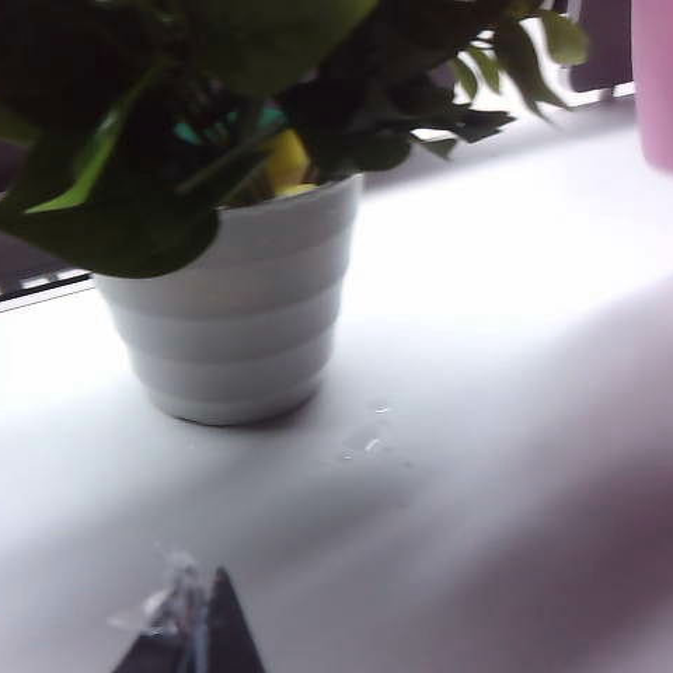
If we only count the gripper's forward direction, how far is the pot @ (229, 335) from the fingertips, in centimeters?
20.2
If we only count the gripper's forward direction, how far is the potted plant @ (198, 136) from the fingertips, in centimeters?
16.4
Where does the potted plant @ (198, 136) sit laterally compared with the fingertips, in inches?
0.6 left
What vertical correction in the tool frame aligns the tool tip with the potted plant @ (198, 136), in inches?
1.3 up
